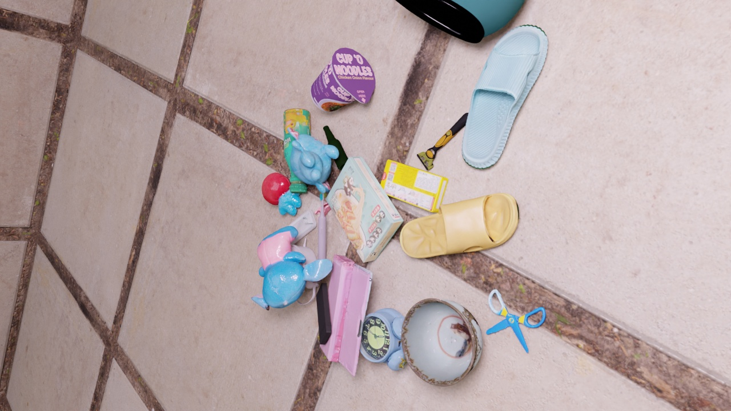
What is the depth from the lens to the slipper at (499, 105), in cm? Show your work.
Edges: (532, 25), (467, 164)
Real size across the view ≈ 28.3 cm
Size in pixels = √((532 - 467)² + (164 - 25)²) = 153 px
Focal length ≈ 520 px
Depth = focal length · real size / size in pixels = 520 · 28.3 / 153 = 96.2 cm
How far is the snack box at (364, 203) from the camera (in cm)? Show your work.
Edges: (340, 172), (387, 245)
Real size across the view ≈ 19.4 cm
Size in pixels = √((387 - 340)² + (245 - 172)²) = 87 px
Depth = focal length · real size / size in pixels = 520 · 19.4 / 87 = 116.0 cm
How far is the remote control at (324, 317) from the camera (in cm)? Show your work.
Edges: (322, 283), (325, 344)
Real size across the view ≈ 14.1 cm
Size in pixels = √((325 - 322)² + (344 - 283)²) = 61 px
Depth = focal length · real size / size in pixels = 520 · 14.1 / 61 = 120.2 cm
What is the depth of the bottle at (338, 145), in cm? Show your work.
Edges: (325, 125), (343, 167)
Real size across the view ≈ 11.0 cm
Size in pixels = √((343 - 325)² + (167 - 125)²) = 46 px
Depth = focal length · real size / size in pixels = 520 · 11.0 / 46 = 124.3 cm
